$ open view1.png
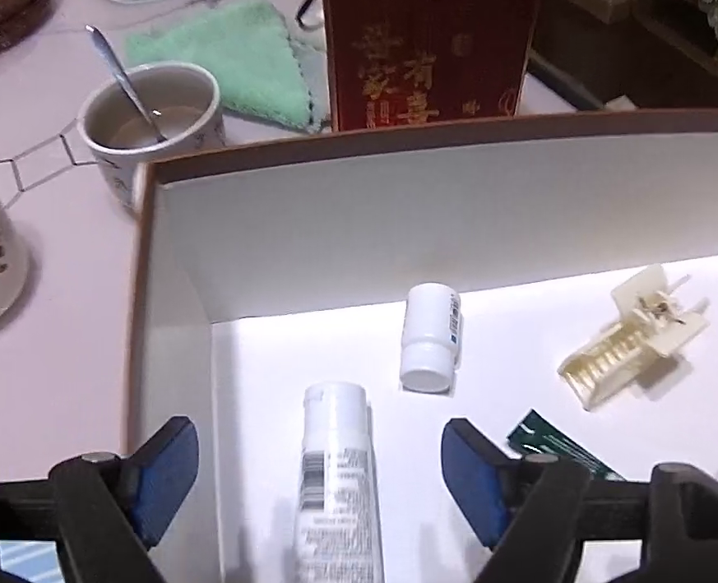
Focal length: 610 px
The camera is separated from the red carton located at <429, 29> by 11.1 inches.
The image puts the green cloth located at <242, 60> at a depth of 17.0 inches.
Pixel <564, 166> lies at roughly 10.1 inches from the camera.
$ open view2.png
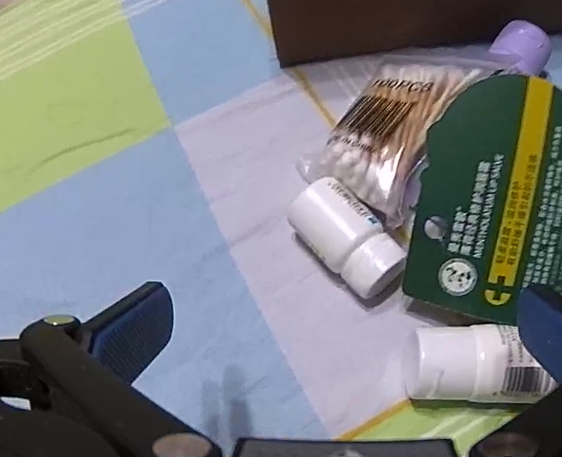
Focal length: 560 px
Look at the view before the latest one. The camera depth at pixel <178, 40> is 17.0 inches.
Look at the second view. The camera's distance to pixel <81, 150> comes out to 11.0 inches.
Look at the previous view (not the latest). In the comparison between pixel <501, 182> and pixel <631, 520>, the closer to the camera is pixel <631, 520>.
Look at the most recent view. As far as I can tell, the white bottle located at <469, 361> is 7.3 inches from the camera.
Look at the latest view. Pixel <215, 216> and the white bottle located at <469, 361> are 5.1 inches apart.
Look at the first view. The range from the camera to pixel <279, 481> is 10.6 inches.
